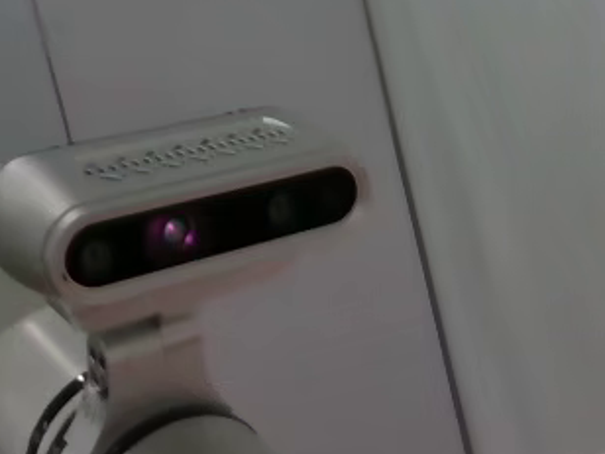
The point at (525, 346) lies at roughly 110.1 cm from the camera.
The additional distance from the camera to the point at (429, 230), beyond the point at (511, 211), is 18.7 cm.
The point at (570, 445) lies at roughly 107.0 cm from the camera.
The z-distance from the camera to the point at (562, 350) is 103.8 cm.
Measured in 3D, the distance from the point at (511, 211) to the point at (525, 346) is 13.5 cm.
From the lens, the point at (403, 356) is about 126.0 cm away.
